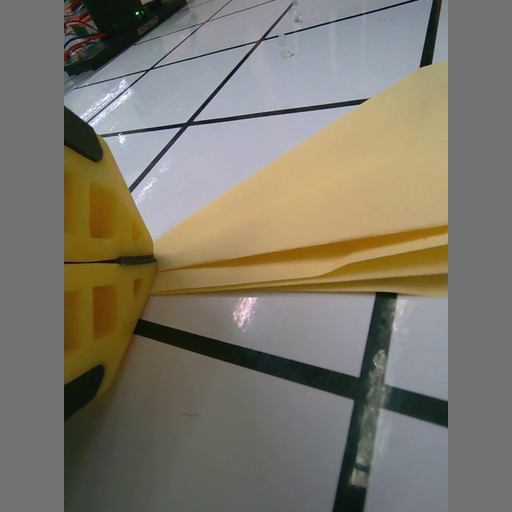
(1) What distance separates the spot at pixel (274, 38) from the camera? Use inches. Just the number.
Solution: 7.8
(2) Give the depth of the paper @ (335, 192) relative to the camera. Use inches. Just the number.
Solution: 3.1
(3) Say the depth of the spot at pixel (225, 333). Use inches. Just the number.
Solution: 2.7
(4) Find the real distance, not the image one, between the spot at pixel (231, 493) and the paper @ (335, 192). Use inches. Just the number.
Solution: 2.6
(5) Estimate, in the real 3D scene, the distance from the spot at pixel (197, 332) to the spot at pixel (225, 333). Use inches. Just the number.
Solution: 0.3
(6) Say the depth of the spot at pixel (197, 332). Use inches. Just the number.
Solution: 2.8
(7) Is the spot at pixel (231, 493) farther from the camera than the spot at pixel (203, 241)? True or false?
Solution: false
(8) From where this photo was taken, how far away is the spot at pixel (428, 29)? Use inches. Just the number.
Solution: 5.3
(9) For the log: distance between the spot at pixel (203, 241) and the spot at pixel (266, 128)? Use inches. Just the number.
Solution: 2.5
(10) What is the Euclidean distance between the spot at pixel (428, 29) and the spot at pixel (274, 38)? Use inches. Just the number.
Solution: 3.8
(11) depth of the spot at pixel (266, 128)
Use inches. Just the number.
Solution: 4.9
